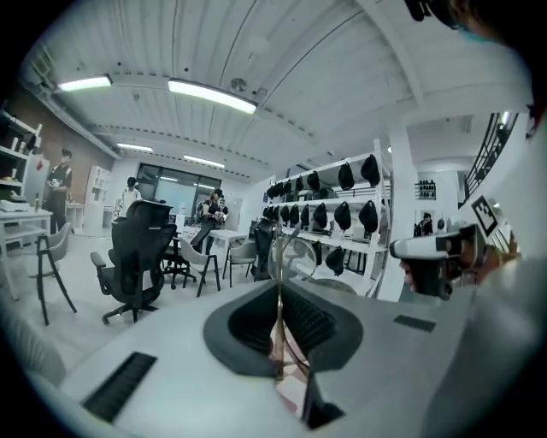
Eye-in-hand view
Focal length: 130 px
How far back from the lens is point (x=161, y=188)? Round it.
roughly 3.6 m

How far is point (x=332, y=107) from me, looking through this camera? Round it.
roughly 1.5 m

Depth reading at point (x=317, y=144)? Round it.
roughly 2.3 m

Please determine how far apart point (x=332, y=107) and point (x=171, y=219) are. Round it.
roughly 5.4 m

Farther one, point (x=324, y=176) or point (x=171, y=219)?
point (x=171, y=219)

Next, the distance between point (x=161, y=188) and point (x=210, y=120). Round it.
roughly 3.3 m

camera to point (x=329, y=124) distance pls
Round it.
roughly 1.9 m

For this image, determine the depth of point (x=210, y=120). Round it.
roughly 2.0 m

